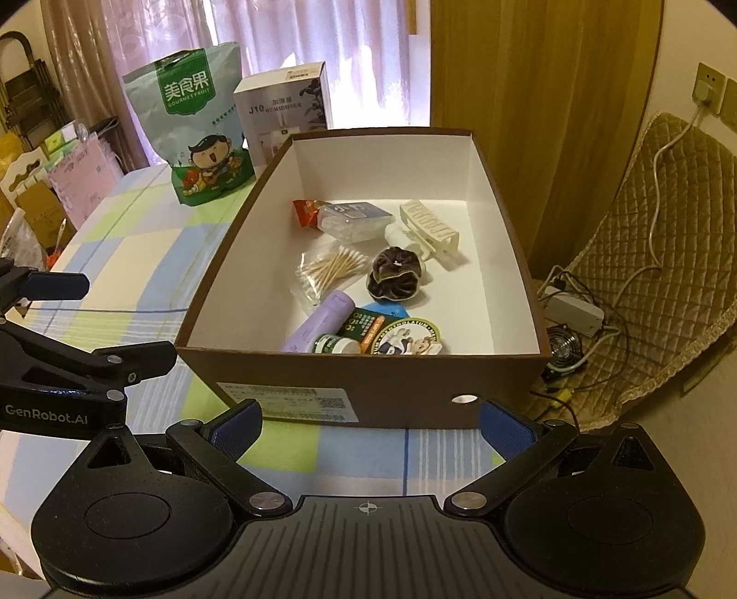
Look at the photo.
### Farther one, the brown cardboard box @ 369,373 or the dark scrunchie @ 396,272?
The more distant is the dark scrunchie.

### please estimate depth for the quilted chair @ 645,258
Roughly 49.1cm from the viewpoint.

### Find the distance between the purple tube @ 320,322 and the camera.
Somewhere near 32.0cm.

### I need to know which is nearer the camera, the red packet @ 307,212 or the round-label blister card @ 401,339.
The round-label blister card is closer to the camera.

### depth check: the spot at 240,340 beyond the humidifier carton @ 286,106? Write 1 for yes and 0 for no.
0

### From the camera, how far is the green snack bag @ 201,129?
Roughly 42.8cm.

